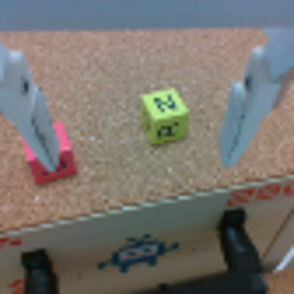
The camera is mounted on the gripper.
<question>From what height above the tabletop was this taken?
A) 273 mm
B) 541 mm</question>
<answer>A</answer>
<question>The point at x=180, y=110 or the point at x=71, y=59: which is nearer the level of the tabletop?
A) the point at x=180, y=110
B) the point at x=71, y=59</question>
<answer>B</answer>
